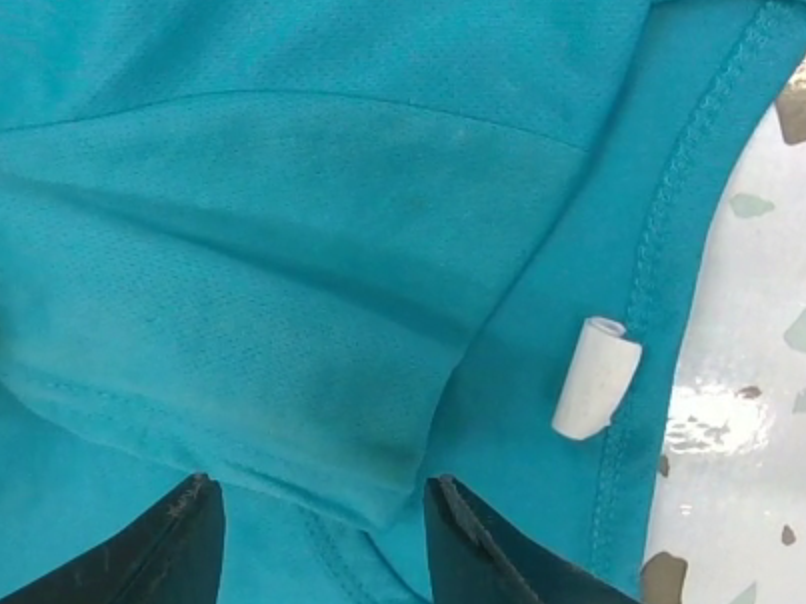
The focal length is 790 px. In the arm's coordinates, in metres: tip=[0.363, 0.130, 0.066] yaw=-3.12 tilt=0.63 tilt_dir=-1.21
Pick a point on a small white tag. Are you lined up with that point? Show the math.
Small white tag: at (595, 377)
Spot straight below the gripper: (367, 419)
Gap right in the image ≈ 0.052 m
Gap up in the image ≈ 0.013 m
Image right, in the arm's axes = (cos(yaw), sin(yaw)) = (cos(-3.12), sin(-3.12)) = (-1.000, -0.022)
Image up, in the arm's axes = (-sin(yaw), cos(yaw)) = (0.022, -1.000)
Move = gap right * image right + gap up * image up = 0.052 * (-1.000, -0.022) + 0.013 * (0.022, -1.000) = (-0.052, -0.014) m
New position = tip + move = (0.363, 0.130) + (-0.052, -0.014) = (0.311, 0.116) m
Distance to move = sqrt((-0.052)^2 + (-0.014)^2) = 0.054 m
Lined up (within 0.02 m)? 0.054 >= 0.02, so no
